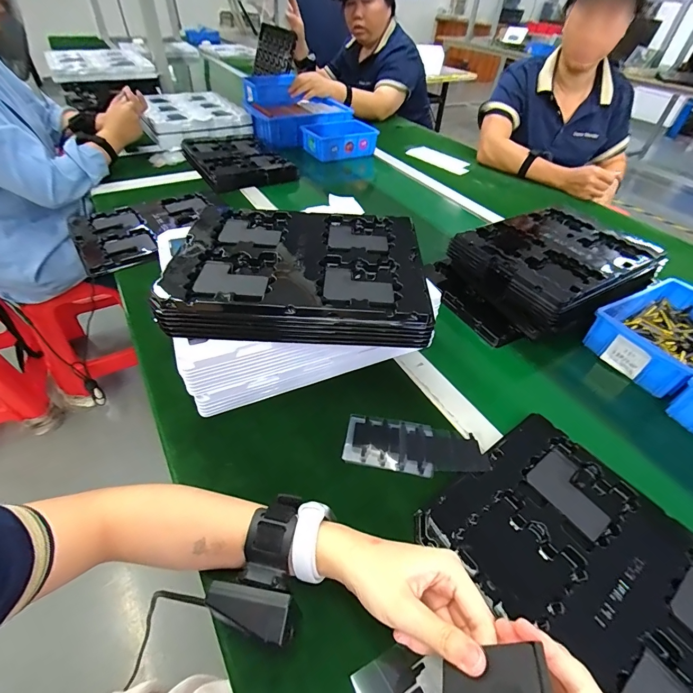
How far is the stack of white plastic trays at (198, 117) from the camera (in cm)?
116.6
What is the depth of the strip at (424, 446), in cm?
41.9
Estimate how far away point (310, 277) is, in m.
0.441
